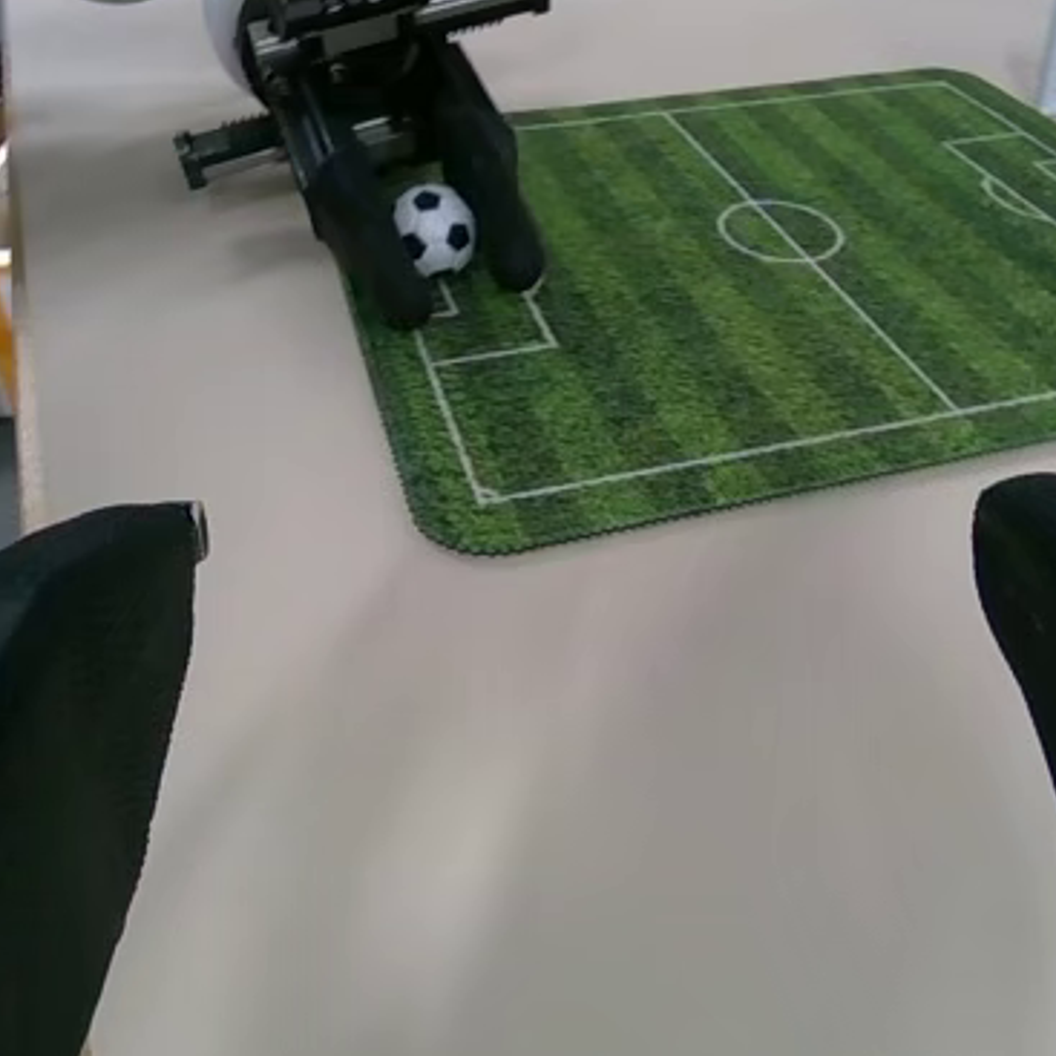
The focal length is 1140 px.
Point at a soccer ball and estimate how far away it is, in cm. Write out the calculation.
Location: (433, 214)
Endpoints: (419, 185), (457, 272)
Span in pixels = √((457 - 419)² + (272 - 185)²) = 95 px
Actual span ≈ 2.3 cm
Depth = focal length · actual span / span in pixels = 1140 · 2.3 / 95 = 27.6 cm
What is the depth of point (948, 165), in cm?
33.5
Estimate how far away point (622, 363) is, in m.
0.253
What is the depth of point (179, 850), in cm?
15.9
